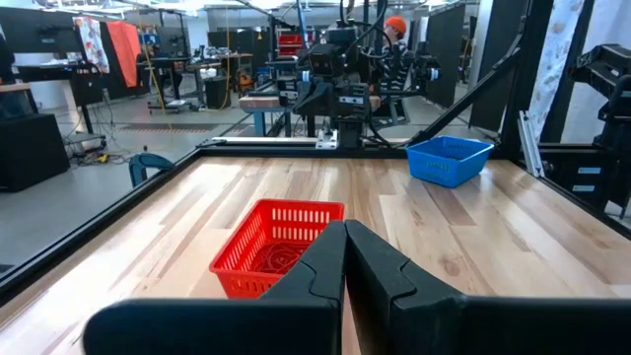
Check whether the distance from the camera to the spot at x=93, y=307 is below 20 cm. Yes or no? No.
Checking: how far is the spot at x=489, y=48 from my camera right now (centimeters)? 348 cm.
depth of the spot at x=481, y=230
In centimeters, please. 45 cm.
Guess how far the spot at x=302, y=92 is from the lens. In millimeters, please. 561 mm.
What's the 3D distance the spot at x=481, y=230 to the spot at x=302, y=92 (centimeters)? 36 cm.
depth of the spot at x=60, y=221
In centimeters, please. 222 cm.
